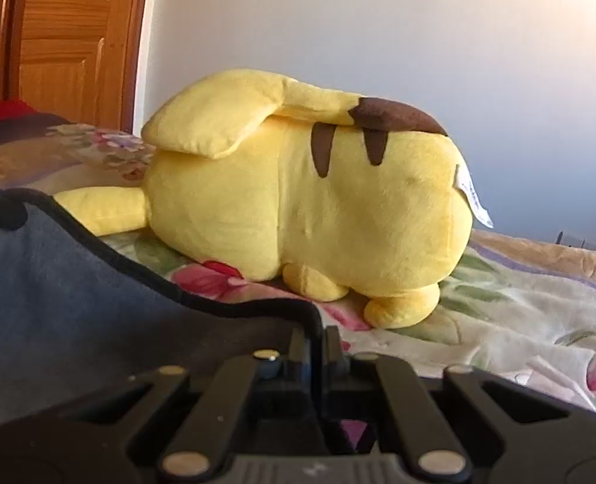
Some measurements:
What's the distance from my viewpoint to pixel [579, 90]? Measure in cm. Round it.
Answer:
~105 cm.
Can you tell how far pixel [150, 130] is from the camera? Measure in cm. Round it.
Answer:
~42 cm.
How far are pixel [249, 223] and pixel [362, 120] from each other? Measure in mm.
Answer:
~151 mm.
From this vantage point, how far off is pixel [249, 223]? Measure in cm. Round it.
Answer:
~43 cm.
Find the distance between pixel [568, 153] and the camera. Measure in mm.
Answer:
~1119 mm.
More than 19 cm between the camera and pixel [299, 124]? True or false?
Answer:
True.
